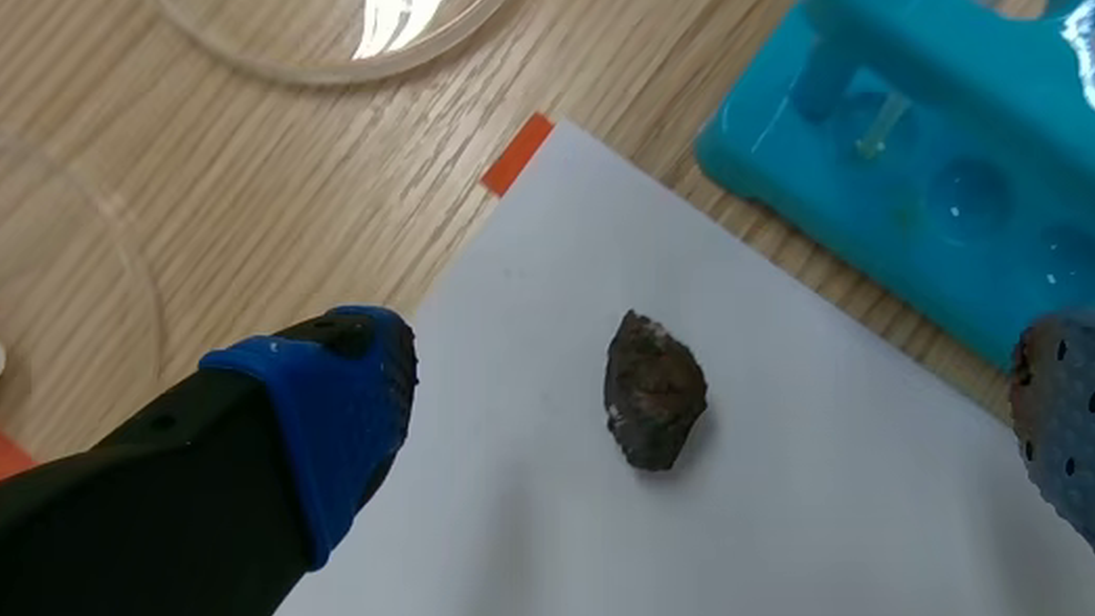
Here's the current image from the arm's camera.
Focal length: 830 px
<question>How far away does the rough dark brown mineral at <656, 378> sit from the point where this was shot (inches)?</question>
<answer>6 inches.</answer>
